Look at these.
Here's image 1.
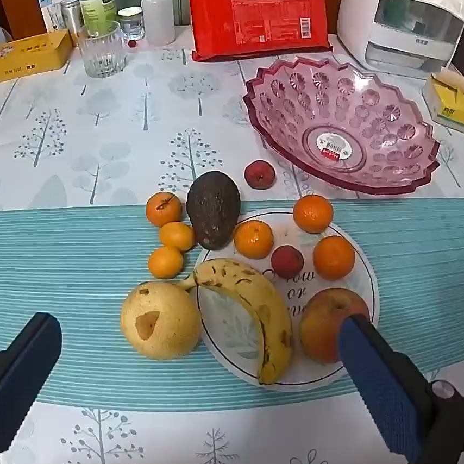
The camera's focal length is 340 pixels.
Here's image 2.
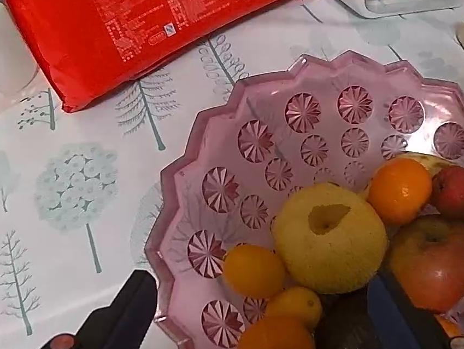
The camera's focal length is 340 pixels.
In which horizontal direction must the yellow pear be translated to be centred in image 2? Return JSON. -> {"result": "left"}
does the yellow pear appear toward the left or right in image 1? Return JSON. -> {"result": "left"}
